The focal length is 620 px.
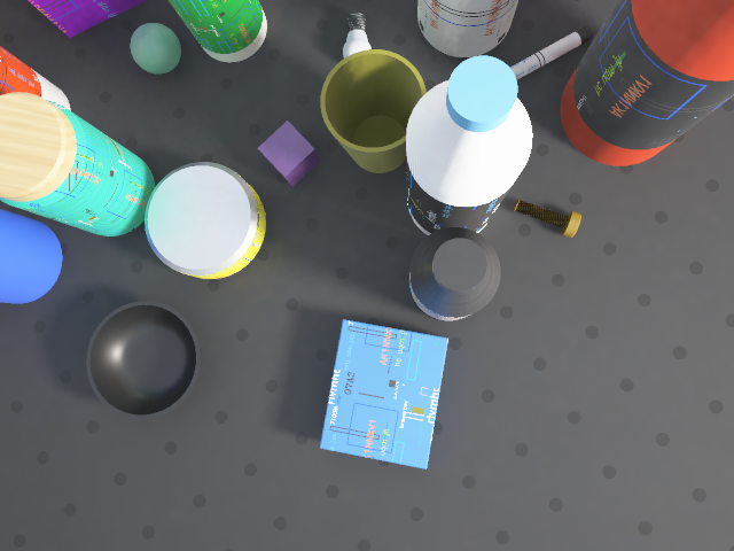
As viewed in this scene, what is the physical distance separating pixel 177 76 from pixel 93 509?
344mm

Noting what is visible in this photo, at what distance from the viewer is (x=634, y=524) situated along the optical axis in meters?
0.442

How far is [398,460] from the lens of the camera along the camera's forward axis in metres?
0.431

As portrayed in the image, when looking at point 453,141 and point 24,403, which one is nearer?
point 453,141

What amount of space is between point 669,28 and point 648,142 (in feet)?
0.421

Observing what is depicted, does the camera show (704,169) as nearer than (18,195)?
No

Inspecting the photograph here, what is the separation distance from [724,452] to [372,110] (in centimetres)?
35.8

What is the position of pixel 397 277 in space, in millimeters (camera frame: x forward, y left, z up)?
(472, -23, -1)

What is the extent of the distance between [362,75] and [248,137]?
0.118 meters

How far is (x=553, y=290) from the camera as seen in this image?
18.23 inches

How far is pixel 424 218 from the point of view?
1.382 feet

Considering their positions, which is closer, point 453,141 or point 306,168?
point 453,141

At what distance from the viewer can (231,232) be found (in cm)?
44.9

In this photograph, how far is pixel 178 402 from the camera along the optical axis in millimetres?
446

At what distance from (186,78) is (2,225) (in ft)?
0.588

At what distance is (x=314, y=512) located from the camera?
45.8 centimetres

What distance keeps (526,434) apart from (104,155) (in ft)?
1.155

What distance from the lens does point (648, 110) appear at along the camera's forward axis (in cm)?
36.7

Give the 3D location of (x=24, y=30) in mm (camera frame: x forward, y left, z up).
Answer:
(516, 285, 204)

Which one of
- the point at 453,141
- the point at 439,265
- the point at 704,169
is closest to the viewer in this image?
the point at 453,141

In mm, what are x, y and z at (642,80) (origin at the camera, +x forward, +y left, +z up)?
(344, -153, 108)

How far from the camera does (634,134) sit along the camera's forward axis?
40.4 cm

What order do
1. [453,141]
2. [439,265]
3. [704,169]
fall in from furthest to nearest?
[704,169], [439,265], [453,141]
